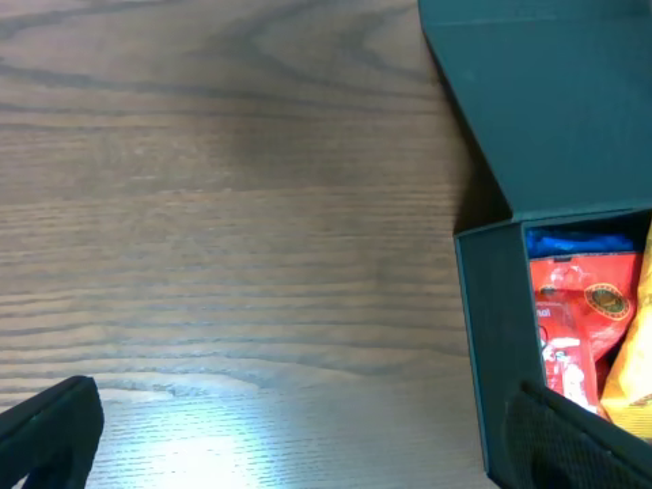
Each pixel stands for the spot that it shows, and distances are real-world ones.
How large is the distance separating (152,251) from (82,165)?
8.0 centimetres

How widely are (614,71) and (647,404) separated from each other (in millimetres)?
240

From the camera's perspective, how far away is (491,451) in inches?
12.82

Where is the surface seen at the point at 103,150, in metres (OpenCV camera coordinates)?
(-0.159, -0.067, 0.305)

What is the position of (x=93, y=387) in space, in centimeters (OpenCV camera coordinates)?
(-5.1, 3.1, 9.2)

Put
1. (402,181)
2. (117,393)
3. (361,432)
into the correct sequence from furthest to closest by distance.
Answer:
(402,181), (361,432), (117,393)

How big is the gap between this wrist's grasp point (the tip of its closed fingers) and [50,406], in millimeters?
47

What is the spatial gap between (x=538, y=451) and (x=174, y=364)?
0.27m

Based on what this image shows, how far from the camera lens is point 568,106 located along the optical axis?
0.32m

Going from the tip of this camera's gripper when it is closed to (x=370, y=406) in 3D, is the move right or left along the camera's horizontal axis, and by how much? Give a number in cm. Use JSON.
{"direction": "right", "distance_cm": 3.8}

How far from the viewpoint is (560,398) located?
0.08 meters

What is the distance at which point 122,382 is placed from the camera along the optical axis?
0.29 m

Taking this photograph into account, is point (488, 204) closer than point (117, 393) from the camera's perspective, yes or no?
No

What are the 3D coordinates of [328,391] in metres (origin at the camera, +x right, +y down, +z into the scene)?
(0.001, 0.106, 0.317)

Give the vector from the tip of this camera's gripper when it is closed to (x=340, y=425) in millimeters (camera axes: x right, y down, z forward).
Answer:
(16, 96, 222)

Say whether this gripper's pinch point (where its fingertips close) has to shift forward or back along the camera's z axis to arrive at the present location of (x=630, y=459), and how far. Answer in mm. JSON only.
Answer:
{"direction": "back", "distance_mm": 32}

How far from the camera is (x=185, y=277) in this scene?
1.007 feet

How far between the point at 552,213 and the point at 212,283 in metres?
0.22

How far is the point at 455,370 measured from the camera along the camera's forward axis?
0.33 meters

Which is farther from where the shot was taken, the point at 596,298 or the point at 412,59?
the point at 412,59

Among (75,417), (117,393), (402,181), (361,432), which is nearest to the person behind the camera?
(75,417)

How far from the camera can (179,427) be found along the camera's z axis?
298 millimetres

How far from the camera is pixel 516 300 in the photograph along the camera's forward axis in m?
0.27

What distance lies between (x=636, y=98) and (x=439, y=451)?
29.3 centimetres

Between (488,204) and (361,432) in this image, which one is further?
(488,204)

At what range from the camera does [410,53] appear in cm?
35.0

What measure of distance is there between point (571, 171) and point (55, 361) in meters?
0.36
